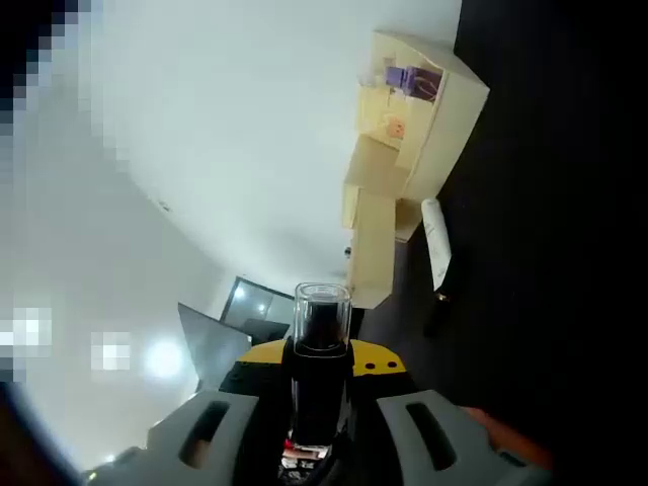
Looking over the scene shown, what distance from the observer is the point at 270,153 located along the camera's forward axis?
593mm

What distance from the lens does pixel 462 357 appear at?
4.65 inches

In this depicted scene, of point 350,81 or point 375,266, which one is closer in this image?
point 375,266

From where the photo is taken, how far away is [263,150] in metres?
0.588

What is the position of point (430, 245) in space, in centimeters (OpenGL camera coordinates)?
(12.9, -0.4, -23.1)

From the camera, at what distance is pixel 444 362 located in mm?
139

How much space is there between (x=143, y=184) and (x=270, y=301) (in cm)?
205.2

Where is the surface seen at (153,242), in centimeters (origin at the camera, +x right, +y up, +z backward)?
(-145.9, -0.6, -143.1)

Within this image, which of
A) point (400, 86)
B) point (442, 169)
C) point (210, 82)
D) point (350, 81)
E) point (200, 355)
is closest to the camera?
point (400, 86)

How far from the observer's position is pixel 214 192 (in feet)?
2.999

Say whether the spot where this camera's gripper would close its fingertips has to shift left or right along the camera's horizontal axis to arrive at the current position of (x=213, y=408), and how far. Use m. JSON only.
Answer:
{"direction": "left", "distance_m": 0.046}

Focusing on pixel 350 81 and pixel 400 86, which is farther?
pixel 350 81

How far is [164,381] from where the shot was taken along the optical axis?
1550 millimetres

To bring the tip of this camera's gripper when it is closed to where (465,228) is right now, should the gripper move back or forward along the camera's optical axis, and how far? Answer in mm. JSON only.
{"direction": "forward", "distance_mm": 50}

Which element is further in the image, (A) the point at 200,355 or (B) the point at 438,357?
(A) the point at 200,355

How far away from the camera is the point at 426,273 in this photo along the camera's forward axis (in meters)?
0.264

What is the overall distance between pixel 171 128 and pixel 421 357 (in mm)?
924

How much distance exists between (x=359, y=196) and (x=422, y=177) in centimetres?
10.1

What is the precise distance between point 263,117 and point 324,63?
0.227 m

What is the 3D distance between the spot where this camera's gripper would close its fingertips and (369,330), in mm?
526

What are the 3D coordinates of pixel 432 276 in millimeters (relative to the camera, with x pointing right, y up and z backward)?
(138, -44, -239)

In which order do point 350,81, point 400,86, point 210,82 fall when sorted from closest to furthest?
point 400,86 → point 350,81 → point 210,82

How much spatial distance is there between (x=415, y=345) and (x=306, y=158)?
536mm

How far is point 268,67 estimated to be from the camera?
337 mm

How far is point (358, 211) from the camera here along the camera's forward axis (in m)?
0.309

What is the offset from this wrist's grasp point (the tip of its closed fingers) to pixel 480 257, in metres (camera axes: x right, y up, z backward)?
(0.117, 0.042, -0.011)

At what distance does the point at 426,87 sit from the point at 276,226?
3.101ft
